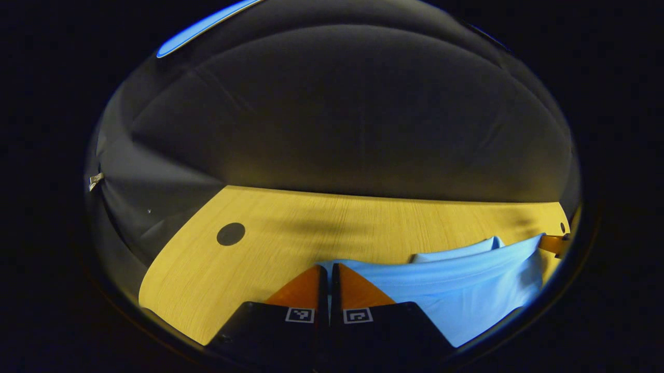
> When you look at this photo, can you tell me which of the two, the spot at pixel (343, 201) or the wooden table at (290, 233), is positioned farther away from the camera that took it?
The spot at pixel (343, 201)
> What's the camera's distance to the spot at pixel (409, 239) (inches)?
About 7.7 in
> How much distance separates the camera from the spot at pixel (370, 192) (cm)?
About 26.3 cm
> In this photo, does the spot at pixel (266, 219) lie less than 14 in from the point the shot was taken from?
Yep
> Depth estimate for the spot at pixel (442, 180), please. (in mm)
About 196 mm
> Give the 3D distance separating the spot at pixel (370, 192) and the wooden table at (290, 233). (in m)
About 0.144 m
